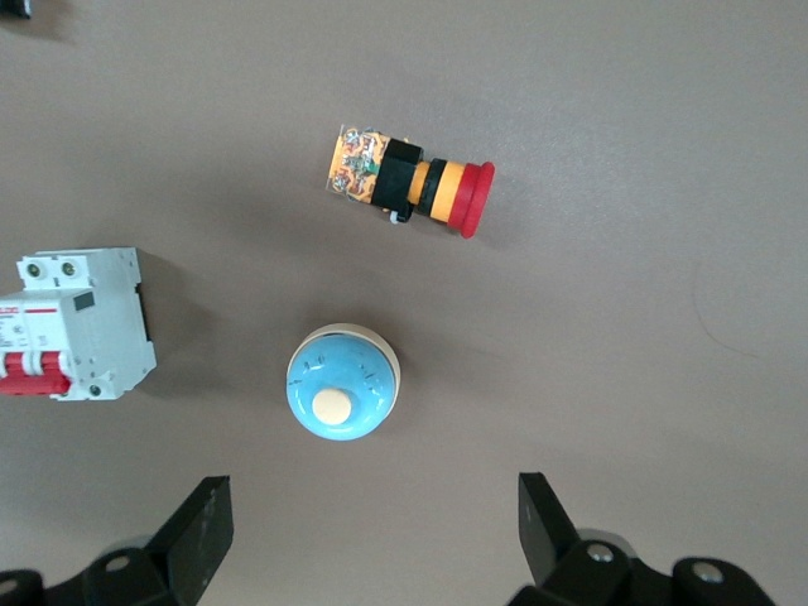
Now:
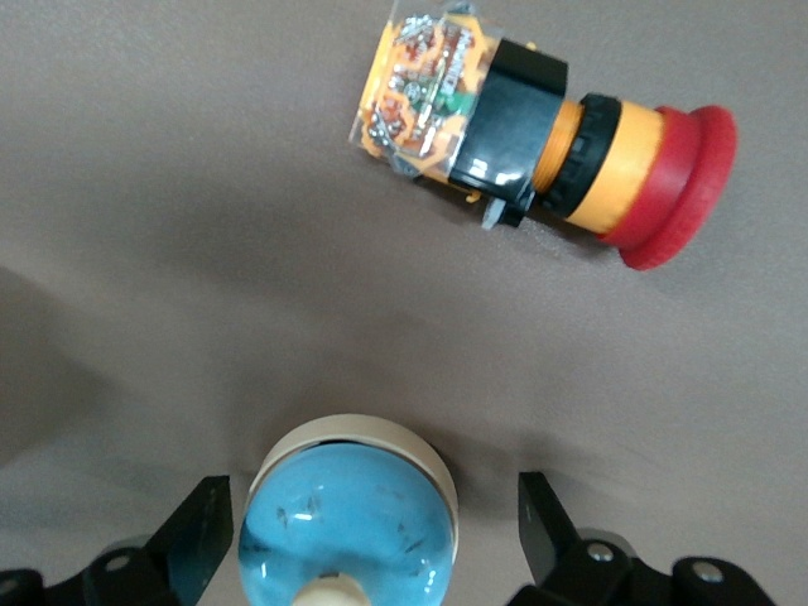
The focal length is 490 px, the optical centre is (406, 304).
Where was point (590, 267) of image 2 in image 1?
[450, 236]
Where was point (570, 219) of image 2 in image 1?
[430, 215]
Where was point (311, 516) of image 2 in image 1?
[320, 365]
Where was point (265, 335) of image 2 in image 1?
[293, 283]
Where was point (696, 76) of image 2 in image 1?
[496, 140]
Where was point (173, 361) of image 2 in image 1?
[247, 300]
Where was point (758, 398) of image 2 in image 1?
[551, 301]
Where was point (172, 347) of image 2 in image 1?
[246, 293]
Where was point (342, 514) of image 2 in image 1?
[335, 362]
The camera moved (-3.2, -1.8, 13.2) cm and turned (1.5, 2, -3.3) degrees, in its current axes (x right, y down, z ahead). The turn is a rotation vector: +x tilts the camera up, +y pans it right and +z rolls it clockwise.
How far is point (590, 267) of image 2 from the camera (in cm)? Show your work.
Match in image 1: (450, 236)
Lens distortion: small
Without the rotation = (450, 236) rotated by (-1.5, -2, 3.3) degrees = (436, 251)
Shift in x = 436 − 590 = -154 px
Pixels from centre = 436 − 406 = 30 px
Depth = (focal length × move right − pixels from centre × move ahead) / shift = (490 × (-3.2) − 30 × 13.2) / (-154) = (-1568 − 396) / (-154) = -1964 / (-154) = 12.8 cm
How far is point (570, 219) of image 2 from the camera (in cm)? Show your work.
Match in image 1: (430, 215)
Lens distortion: small
Without the rotation = (430, 215) rotated by (-1.5, -2, 3.3) degrees = (418, 229)
Shift in x = 418 − 570 = -152 px
Pixels from centre = 418 − 406 = 12 px
Depth = (focal length × move right − pixels from centre × move ahead) / shift = (490 × (-3.2) − 12 × 13.2) / (-152) = (-1568 − 158.4) / (-152) = -1726.4 / (-152) = 11.4 cm
